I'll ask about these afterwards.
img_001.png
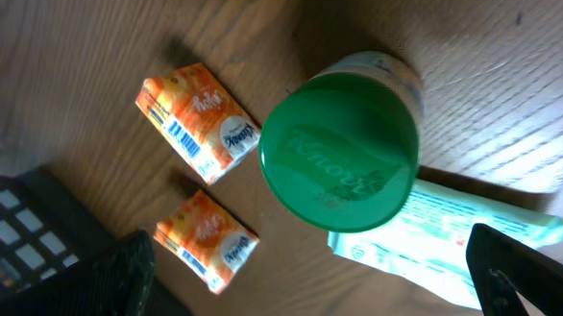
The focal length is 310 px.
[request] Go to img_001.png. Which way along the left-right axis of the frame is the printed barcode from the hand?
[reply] Left.
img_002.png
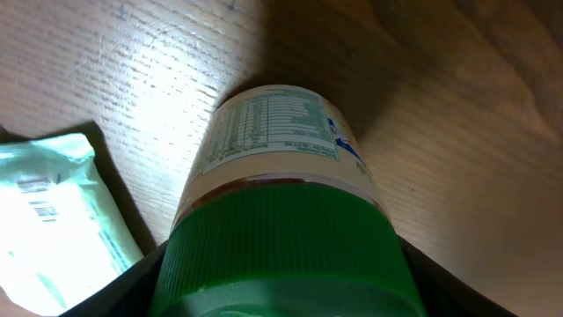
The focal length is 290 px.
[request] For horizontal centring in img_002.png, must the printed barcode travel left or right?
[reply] Right.
